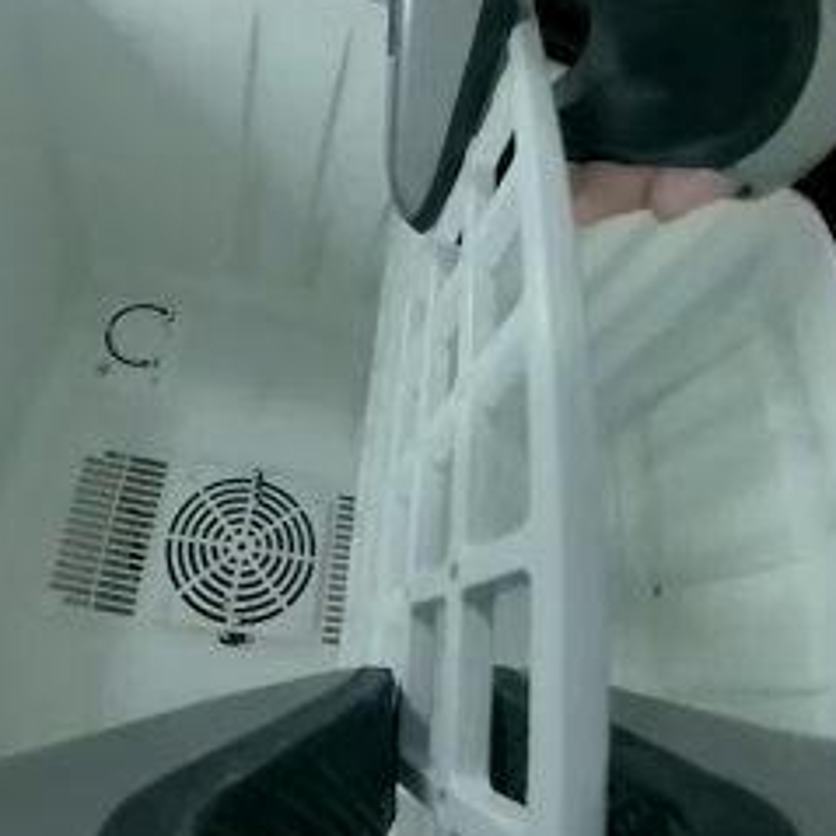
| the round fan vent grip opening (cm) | 8 |
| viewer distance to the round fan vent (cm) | 29 |
